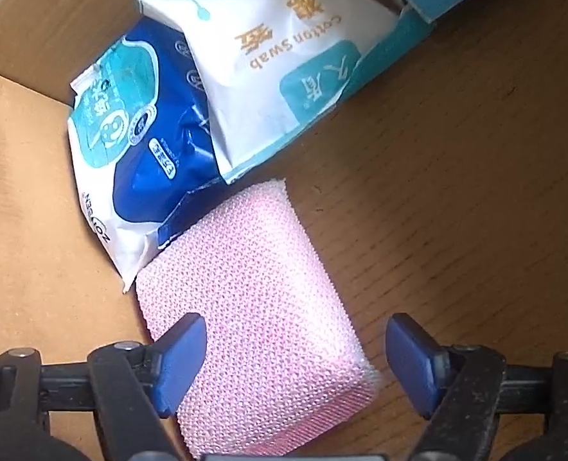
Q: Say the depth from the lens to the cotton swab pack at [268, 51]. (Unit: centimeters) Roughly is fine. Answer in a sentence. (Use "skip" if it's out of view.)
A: From the look of it, the cotton swab pack at [268, 51] is 19 cm from the camera.
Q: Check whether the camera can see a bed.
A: no
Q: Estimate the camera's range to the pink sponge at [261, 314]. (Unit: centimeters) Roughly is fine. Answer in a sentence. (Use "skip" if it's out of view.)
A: The distance from the camera to the pink sponge at [261, 314] is 18 cm.
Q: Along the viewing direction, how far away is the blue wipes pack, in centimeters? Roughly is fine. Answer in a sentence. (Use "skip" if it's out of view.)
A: The blue wipes pack is at a depth of 21 cm.
